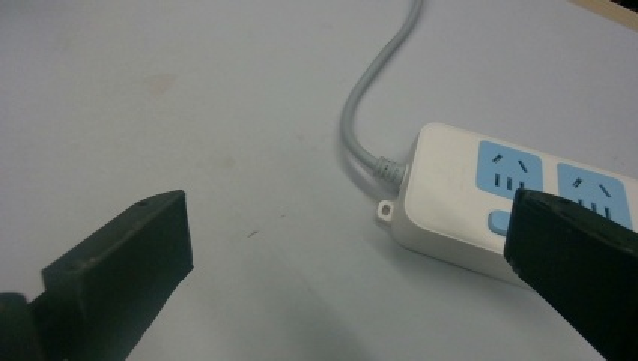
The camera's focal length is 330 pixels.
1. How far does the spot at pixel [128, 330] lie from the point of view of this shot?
6.7 cm
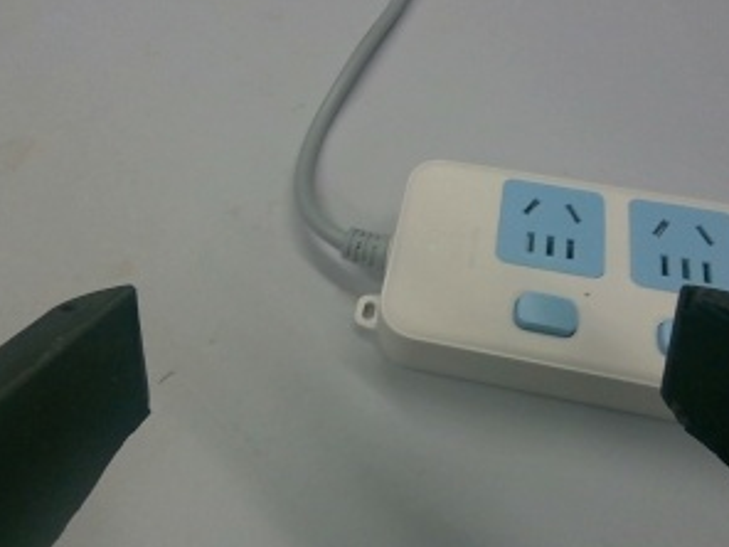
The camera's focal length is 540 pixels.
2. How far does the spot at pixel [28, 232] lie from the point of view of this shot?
21.7 cm
